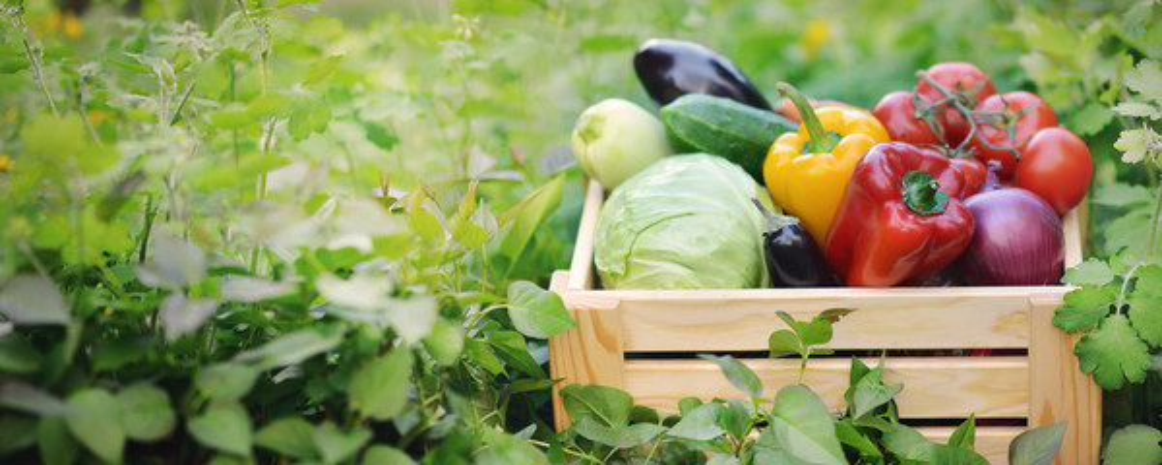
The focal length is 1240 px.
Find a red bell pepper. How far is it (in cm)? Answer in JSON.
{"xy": [899, 217], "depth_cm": 95.9}
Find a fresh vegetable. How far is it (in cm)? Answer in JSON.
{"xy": [682, 227], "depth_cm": 104.8}
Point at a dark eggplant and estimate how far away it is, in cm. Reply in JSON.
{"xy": [690, 72], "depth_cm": 125.2}
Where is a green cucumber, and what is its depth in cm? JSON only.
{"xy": [723, 130], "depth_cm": 116.8}
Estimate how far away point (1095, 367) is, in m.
0.919
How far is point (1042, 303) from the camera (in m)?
0.927
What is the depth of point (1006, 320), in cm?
93.9
